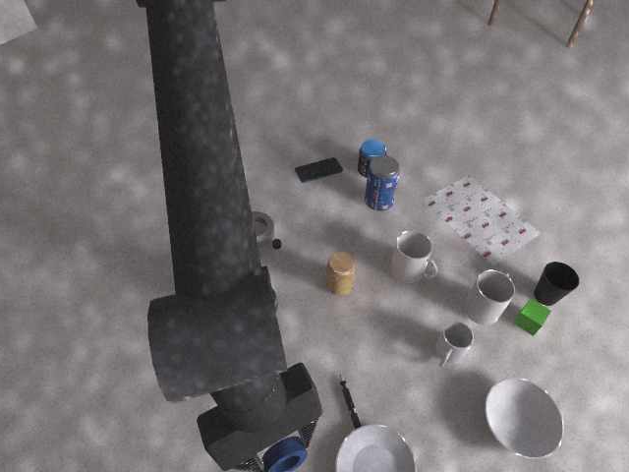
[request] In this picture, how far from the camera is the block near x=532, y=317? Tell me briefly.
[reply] Roughly 0.969 metres from the viewpoint.
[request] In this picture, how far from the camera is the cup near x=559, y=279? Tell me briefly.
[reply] Roughly 1.042 metres.
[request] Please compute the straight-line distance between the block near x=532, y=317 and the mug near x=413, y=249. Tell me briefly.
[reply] Looks like 0.334 metres.
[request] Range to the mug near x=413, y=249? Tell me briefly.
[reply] Depth: 1.122 metres.
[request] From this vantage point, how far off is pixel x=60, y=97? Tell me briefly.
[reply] That's 1.608 metres.
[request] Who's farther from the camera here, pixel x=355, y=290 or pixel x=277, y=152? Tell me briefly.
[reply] Pixel x=277, y=152 lies farther out.
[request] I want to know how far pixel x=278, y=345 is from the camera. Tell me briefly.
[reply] Its depth is about 0.308 metres.
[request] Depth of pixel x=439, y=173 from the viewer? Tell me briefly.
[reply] Looks like 1.357 metres.
